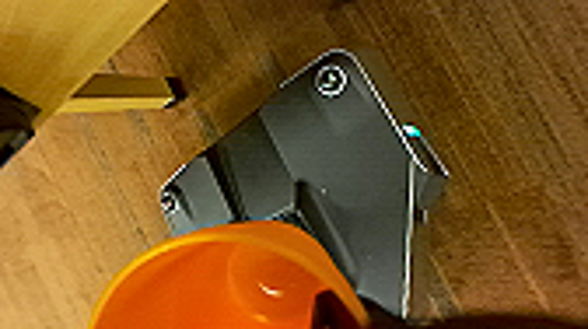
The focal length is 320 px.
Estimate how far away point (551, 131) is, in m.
0.68
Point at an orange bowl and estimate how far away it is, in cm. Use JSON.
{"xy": [218, 281], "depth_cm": 15.6}
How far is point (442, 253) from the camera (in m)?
0.82
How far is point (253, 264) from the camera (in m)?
0.15
